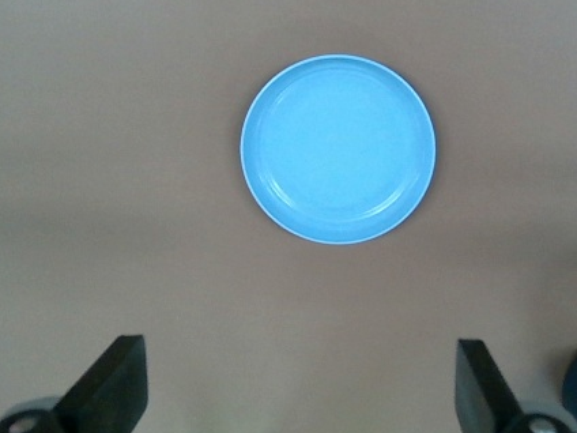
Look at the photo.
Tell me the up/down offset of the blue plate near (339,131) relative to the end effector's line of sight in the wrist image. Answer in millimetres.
44 millimetres up.

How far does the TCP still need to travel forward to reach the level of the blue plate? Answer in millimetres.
398 millimetres.

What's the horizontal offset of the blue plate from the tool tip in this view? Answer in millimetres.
13 millimetres right.

